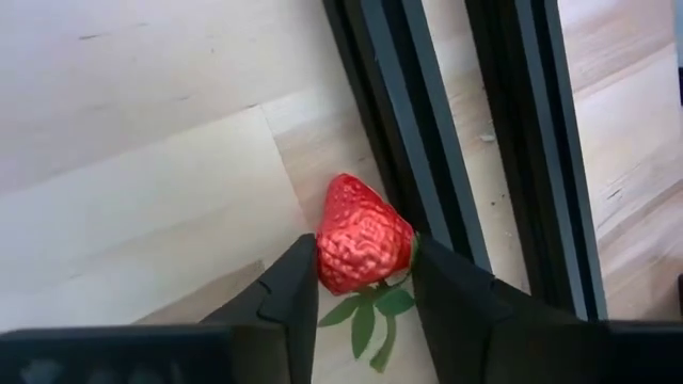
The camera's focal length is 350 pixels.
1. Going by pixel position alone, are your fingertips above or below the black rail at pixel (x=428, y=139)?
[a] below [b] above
a
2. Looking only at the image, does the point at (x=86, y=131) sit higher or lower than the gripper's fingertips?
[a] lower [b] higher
b
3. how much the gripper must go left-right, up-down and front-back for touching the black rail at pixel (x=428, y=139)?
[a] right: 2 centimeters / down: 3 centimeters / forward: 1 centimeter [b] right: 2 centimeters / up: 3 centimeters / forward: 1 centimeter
b
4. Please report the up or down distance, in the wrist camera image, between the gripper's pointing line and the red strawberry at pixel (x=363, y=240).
Up: 1 centimeter.
